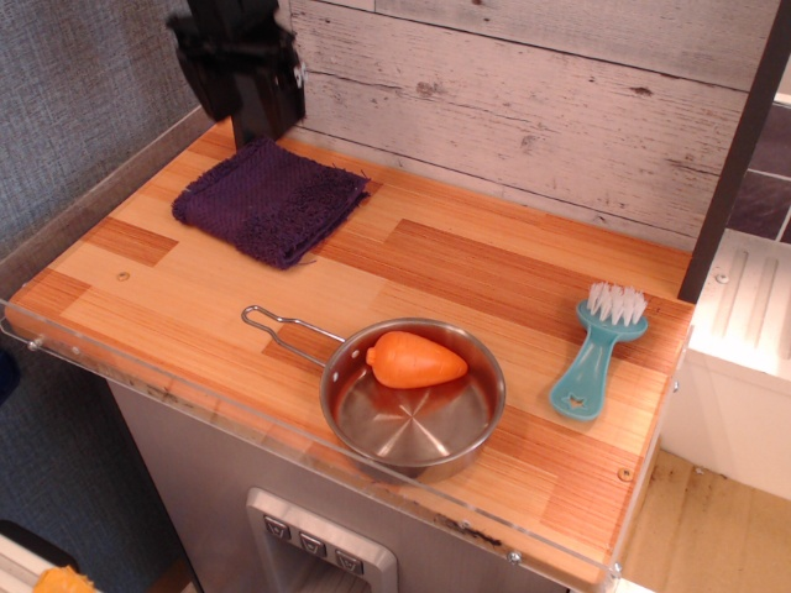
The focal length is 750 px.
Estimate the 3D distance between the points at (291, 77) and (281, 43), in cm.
2.2
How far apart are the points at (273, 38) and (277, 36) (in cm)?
0.3
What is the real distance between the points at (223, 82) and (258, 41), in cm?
7.4
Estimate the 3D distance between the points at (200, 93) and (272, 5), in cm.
7.5
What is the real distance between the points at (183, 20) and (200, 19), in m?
0.04
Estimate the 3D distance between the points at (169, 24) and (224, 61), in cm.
4.5
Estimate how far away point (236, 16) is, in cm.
44.1
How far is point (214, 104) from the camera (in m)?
0.50
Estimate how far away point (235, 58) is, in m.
0.47
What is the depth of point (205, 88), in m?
0.49
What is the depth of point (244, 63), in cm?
46.0
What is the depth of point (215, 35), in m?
0.45
